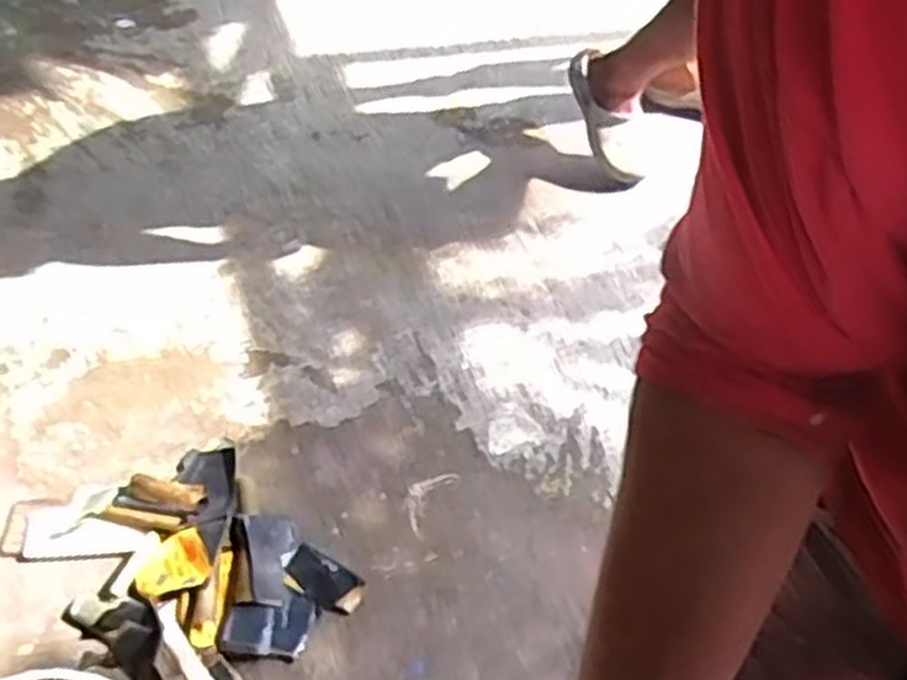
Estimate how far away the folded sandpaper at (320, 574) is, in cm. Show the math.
Edge pixels: (290, 558), (359, 604)
Real size ≈ 12.3 cm
Apparent size = sqrt((359 - 290)^2 + (604 - 558)^2) = 83 px
Focal length ≈ 940 px
Distance = focal length * real size / apparent size = 940 * 12.3 / 83 = 139.3 cm
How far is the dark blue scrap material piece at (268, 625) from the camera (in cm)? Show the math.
Edge pixels: (222, 625), (313, 625)
Real size ≈ 13.0 cm
Apparent size = 313 - 222 = 91 px
Distance = focal length * real size / apparent size = 940 * 13.0 / 91 = 134.3 cm
